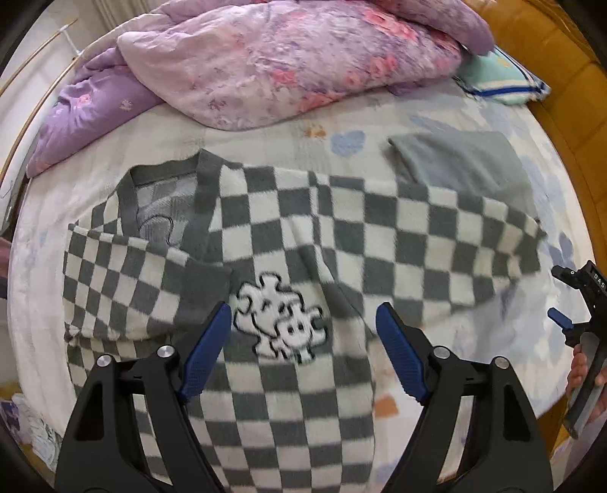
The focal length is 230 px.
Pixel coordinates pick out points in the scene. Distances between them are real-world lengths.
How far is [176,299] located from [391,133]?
1.478 feet

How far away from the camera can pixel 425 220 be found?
300 millimetres

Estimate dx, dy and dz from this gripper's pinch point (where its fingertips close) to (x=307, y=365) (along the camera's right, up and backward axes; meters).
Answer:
(0.005, -0.108, -0.132)

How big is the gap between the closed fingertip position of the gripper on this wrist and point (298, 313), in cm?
15.8

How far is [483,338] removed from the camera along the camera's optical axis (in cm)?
27.0

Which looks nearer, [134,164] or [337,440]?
[337,440]

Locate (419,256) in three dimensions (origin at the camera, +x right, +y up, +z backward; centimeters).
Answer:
(16.0, -1.1, -29.7)

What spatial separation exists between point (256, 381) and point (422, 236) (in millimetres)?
295

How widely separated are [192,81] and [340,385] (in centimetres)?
59.7

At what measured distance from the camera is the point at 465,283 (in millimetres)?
286

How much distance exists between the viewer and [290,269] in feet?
0.98

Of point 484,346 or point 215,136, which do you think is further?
point 215,136

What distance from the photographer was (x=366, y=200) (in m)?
0.32

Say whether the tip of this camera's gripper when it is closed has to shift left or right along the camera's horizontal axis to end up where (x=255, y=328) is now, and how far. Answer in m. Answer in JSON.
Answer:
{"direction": "left", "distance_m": 0.060}

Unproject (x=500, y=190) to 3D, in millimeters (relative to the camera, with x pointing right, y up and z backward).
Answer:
(320, 94, -272)

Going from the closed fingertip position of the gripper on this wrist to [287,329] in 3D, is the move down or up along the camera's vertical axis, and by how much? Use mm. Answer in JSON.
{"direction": "down", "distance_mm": 65}

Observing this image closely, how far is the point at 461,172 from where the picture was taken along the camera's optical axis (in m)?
0.30

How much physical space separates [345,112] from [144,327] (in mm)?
499

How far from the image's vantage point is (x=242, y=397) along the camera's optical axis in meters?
0.26

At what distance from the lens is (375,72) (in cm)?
32.6

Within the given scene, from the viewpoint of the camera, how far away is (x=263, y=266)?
0.999ft

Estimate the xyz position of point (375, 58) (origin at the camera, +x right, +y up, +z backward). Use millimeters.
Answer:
(131, 343, -306)

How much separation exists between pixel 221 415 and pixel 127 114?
0.69 metres

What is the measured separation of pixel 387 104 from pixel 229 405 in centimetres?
60.1
